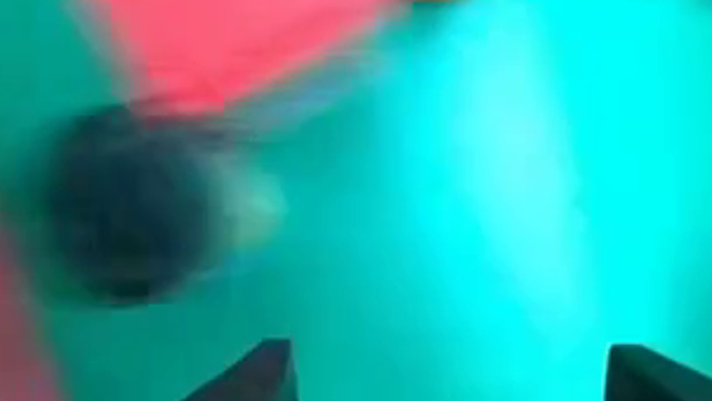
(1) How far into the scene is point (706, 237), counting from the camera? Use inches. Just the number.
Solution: 10.5
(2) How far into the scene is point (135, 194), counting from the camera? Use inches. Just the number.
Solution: 6.5
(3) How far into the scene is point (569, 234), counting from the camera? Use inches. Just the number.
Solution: 10.6
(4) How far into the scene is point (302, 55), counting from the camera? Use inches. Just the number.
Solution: 7.5
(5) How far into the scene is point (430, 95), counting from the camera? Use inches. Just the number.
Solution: 10.7
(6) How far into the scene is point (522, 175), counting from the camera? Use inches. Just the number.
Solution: 10.6
